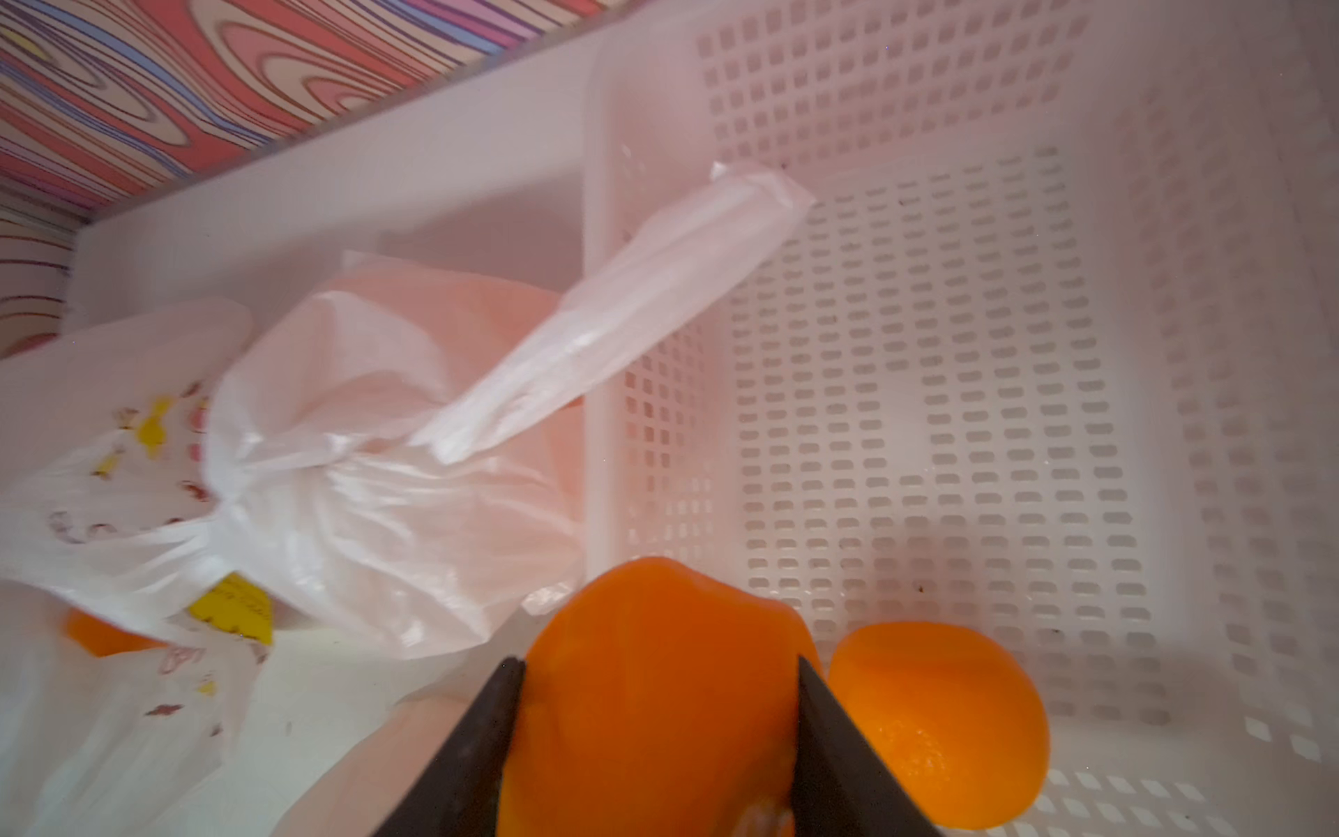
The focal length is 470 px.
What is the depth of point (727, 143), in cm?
26.6
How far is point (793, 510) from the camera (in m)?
0.259
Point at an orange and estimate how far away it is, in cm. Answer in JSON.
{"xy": [657, 716], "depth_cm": 7.5}
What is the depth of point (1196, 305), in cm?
19.4
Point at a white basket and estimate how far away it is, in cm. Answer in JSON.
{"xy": [997, 416], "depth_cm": 23.4}
